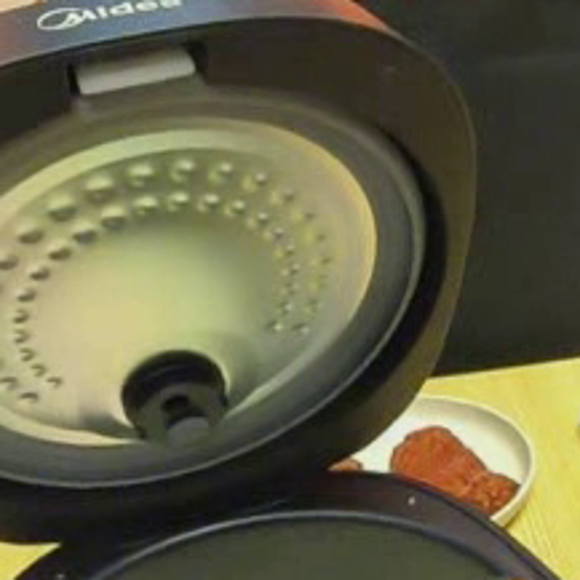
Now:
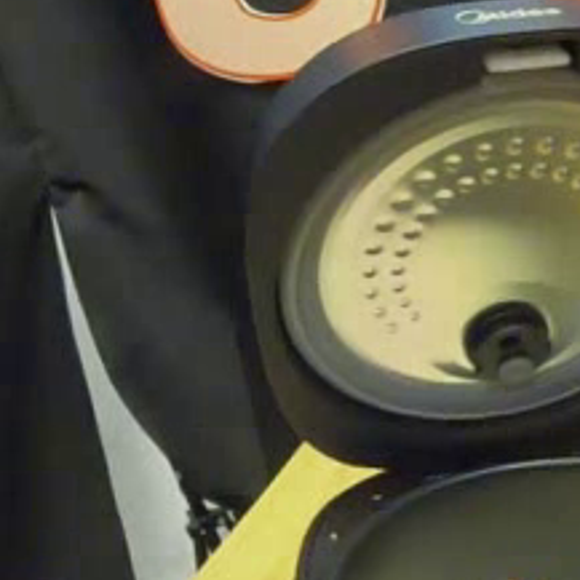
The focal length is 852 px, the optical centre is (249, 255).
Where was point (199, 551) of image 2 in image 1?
out of view
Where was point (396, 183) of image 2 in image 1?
[0, 230]
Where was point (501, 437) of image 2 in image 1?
[188, 496]
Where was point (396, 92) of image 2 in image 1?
out of view
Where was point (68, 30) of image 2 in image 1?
out of view
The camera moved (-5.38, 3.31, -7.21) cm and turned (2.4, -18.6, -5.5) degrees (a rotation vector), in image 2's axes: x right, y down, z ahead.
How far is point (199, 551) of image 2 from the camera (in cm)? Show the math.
Same point in image 1: out of view, so can't triangulate
Estimated depth ≈ 132.5 cm
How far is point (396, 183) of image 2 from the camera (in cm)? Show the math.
Same point in image 1: (0, 230)
Lens distortion: too large to triangulate
Estimated depth ≈ 34.7 cm
